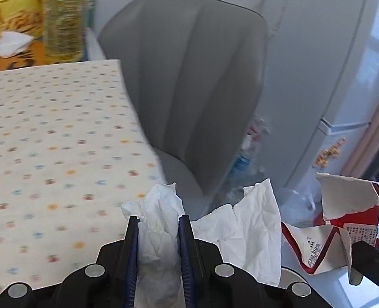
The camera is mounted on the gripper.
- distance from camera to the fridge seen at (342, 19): 66 cm.
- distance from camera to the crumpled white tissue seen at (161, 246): 11 cm.
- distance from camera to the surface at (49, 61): 45 cm.
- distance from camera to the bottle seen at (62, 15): 39 cm.
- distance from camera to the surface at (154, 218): 12 cm.
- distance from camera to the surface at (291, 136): 101 cm.
